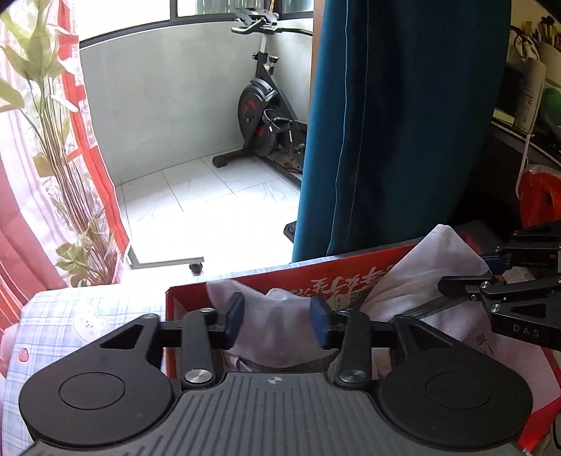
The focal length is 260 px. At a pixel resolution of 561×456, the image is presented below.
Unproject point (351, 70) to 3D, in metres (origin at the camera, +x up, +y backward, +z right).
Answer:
(0.183, -0.238, 0.083)

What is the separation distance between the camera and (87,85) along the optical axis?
1.11 m

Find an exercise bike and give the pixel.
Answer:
(267, 116)

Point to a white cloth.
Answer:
(274,337)

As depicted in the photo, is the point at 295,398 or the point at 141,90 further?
the point at 141,90

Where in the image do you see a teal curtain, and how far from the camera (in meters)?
(386, 123), 0.297 meters

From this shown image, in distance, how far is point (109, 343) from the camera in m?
0.07

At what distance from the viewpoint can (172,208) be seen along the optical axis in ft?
4.51

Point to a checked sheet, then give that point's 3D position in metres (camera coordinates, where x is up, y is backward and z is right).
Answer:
[88,316], at (-0.114, -0.292, -0.268)

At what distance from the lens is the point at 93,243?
586 mm

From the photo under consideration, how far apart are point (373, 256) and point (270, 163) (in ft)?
4.97

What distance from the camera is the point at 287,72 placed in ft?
4.10

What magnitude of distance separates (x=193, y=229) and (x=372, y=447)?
1.28 metres

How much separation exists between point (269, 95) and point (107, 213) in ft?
3.43

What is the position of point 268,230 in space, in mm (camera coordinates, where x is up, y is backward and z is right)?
(30, -1228, -33)

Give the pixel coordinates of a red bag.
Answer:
[540,196]

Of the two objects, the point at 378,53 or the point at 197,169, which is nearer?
the point at 378,53

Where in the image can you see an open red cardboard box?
(245, 281)

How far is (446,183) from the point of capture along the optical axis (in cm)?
37.2

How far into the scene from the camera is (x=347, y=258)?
0.21 meters

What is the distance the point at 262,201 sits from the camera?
55.43 inches

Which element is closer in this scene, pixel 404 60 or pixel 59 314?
pixel 404 60

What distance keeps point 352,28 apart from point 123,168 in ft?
5.93
